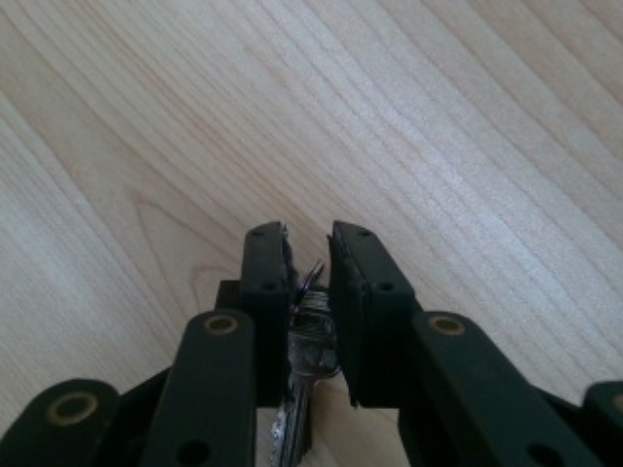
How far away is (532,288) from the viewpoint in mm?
127

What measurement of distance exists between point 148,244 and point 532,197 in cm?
11.3

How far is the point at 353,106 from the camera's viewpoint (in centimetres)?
12.5

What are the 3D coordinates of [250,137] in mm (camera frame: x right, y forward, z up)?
(-19, 126, 29)

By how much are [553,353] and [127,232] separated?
0.131 metres

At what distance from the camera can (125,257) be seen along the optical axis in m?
0.127

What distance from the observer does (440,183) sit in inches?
4.95

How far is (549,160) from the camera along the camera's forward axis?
0.412 ft

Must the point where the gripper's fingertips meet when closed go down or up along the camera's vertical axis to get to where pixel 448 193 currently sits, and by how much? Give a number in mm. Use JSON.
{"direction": "up", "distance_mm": 18}

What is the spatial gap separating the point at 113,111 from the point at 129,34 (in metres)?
0.024

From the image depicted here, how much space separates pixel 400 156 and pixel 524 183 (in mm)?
36

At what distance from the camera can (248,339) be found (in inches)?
2.57

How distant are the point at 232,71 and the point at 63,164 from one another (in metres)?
0.061

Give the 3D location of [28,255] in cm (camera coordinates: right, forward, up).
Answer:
(-9.1, 12.7, -0.7)

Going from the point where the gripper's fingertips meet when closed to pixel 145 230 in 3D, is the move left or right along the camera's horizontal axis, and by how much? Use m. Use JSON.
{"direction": "left", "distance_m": 0.050}

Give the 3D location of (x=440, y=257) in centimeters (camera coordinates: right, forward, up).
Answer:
(3.7, 12.7, -0.7)

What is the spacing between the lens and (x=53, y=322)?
128 millimetres

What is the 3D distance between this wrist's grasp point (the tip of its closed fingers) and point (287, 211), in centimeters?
2.0

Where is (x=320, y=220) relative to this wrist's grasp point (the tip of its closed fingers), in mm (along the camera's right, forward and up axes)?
(4, 14, 10)

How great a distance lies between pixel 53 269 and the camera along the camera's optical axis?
12.7 centimetres

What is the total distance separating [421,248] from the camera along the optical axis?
0.415 feet

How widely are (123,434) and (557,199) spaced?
0.124m
